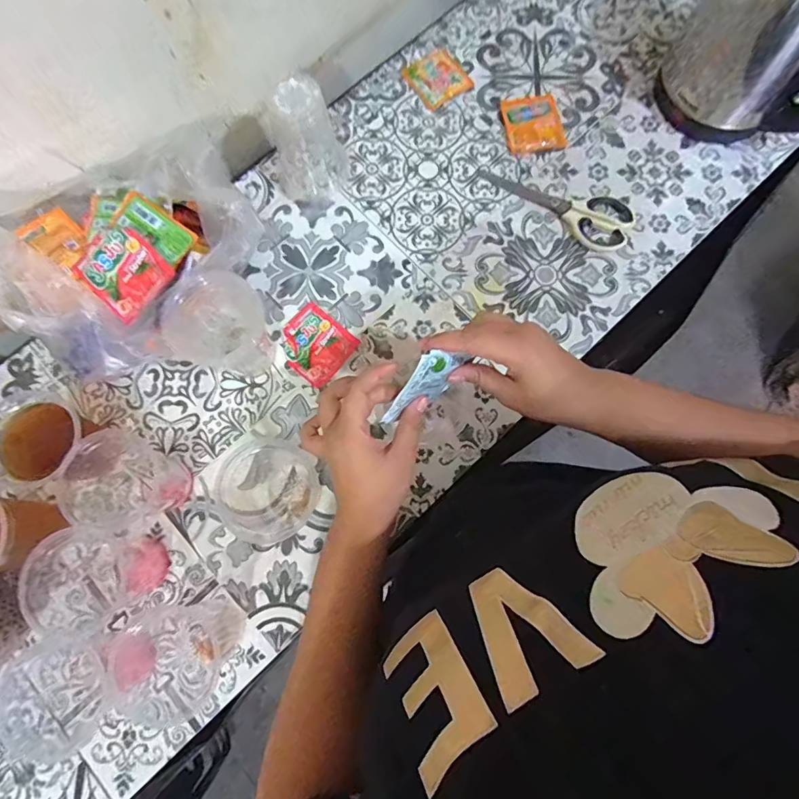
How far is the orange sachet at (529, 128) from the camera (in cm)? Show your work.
Opposite edges: (504, 128), (561, 120)
Actual size parallel to the image plane ≈ 7.4 cm
Size in the image = √((561 − 504)² + (128 − 120)²) = 58 px
Focal length ≈ 470 px
Distance from the camera = focal length × actual size / size in the image = 470 × 7.4 / 58 = 60.0 cm
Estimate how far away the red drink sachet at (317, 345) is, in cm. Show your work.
Opposite edges: (288, 322), (341, 367)
Actual size parallel to the image plane ≈ 8.2 cm
Size in the image = √((341 − 288)² + (367 − 322)²) = 70 px
Distance from the camera = focal length × actual size / size in the image = 470 × 8.2 / 70 = 55.1 cm
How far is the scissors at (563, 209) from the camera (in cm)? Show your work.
Opposite edges: (478, 175), (629, 208)
Actual size parallel to the image plane ≈ 19.1 cm
Size in the image = √((629 − 478)² + (208 − 175)²) = 155 px
Distance from the camera = focal length × actual size / size in the image = 470 × 19.1 / 155 = 57.9 cm
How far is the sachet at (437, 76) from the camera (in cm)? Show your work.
Opposite edges: (414, 91), (461, 64)
Actual size parallel to the image plane ≈ 7.1 cm
Size in the image = √((461 − 414)² + (91 − 64)²) = 54 px
Distance from the camera = focal length × actual size / size in the image = 470 × 7.1 / 54 = 61.8 cm
